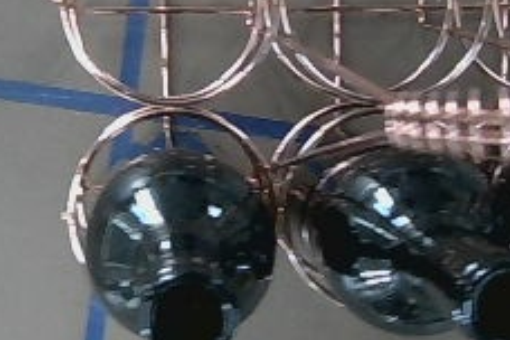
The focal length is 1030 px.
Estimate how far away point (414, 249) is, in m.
0.34
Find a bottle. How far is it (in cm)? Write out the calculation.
Position in the image: (184, 206)
Opposite edges: (101, 190), (256, 303)
Size in pixels = sqrt((256 - 101)^2 + (303 - 190)^2) = 192 px
True size: about 7.0 cm
Distance from the camera = focal length * true size / size in pixels = 1030 * 7.0 / 192 = 37.6 cm
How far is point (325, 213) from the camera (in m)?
0.38
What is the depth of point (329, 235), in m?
0.38
